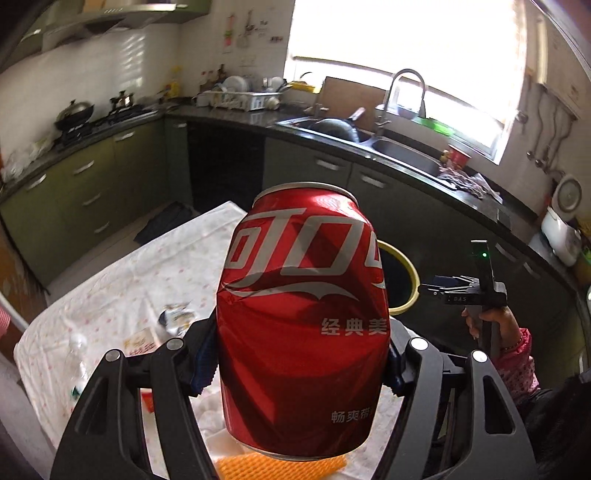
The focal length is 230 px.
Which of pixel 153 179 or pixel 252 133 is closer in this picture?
pixel 252 133

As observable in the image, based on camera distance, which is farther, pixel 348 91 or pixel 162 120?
pixel 162 120

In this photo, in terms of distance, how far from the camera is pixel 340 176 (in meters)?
0.85

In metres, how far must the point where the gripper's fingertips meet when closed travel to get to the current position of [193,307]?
0.27

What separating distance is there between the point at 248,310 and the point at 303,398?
0.04m

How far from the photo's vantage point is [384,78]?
3.286ft

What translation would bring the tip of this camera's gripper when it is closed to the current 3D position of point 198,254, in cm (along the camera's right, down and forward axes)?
(-18.6, -1.3, 28.8)

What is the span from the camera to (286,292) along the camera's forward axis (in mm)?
80

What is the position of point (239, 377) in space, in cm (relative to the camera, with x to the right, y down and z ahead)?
(-2.0, 5.0, 7.4)

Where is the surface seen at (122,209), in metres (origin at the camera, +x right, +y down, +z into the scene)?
(-1.170, -0.232, 1.228)

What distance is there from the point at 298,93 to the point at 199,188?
901 millimetres

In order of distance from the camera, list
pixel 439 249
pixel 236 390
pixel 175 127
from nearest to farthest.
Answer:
pixel 236 390, pixel 439 249, pixel 175 127

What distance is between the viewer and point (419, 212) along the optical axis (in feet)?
2.46

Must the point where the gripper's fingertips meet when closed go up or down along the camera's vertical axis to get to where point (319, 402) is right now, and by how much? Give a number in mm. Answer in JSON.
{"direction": "down", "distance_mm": 20}

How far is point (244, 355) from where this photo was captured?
75 millimetres

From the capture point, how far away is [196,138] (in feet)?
3.75

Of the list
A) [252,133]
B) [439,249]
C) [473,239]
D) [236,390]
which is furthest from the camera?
[252,133]

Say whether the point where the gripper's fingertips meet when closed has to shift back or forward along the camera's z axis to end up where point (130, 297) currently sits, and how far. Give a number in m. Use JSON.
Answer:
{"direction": "forward", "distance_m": 0.188}

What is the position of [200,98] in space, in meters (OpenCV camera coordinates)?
(-0.643, -1.007, 1.251)

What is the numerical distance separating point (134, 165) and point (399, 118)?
5.453 feet

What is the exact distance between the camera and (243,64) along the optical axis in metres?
1.26

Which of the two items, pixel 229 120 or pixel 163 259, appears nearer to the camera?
pixel 163 259

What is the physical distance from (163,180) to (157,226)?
0.34 m

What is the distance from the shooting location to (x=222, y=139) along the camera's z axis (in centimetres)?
105.3

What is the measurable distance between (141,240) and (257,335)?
162.6cm

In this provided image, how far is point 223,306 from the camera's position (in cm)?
8.4

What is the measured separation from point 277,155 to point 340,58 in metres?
0.85
